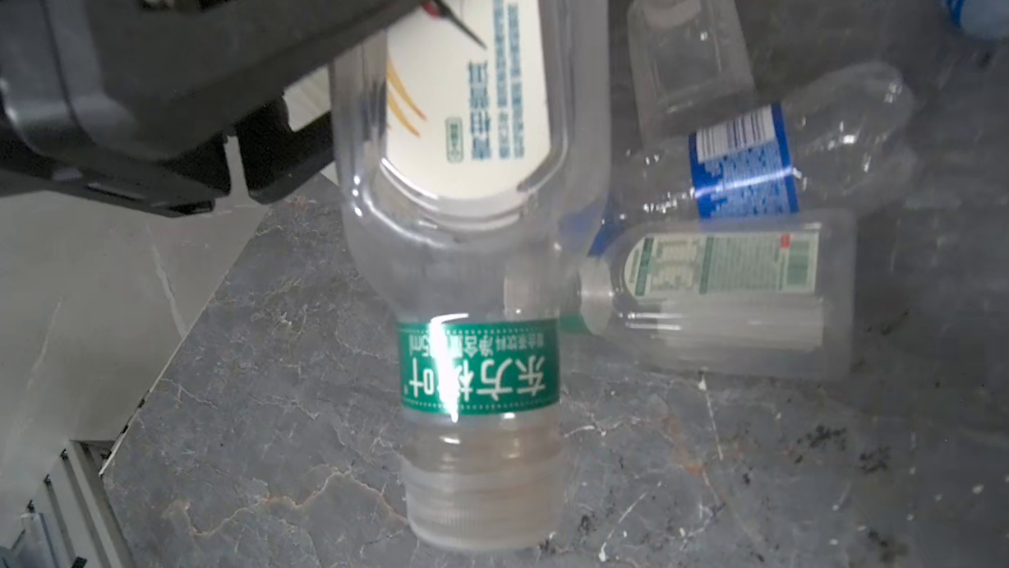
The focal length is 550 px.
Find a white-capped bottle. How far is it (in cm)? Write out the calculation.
Location: (684, 26)
Edges: (628, 34), (738, 17)
Size in pixels = √((738 - 628)² + (34 - 17)²) = 111 px
Actual size ≈ 5.8 cm
Depth = focal length × actual size / size in pixels = 550 × 5.8 / 111 = 28.7 cm
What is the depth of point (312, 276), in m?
0.487
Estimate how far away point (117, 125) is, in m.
0.082
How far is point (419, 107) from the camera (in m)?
0.110
